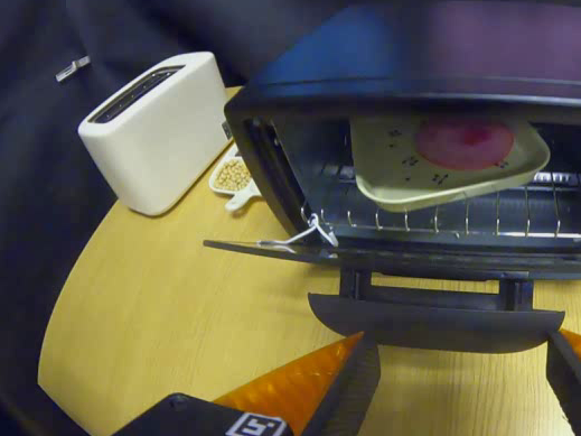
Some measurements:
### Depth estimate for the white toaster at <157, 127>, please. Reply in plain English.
It's roughly 41.5 centimetres from the lens.

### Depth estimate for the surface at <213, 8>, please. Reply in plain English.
It's roughly 69.1 centimetres from the lens.

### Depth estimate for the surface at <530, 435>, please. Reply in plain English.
It's roughly 17.1 centimetres from the lens.

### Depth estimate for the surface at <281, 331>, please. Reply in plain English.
It's roughly 30.4 centimetres from the lens.

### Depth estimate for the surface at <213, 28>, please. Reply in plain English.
It's roughly 73.5 centimetres from the lens.

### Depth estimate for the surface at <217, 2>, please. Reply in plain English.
It's roughly 67.7 centimetres from the lens.

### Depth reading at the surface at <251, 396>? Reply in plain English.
The camera is 10.9 centimetres from the surface at <251, 396>.

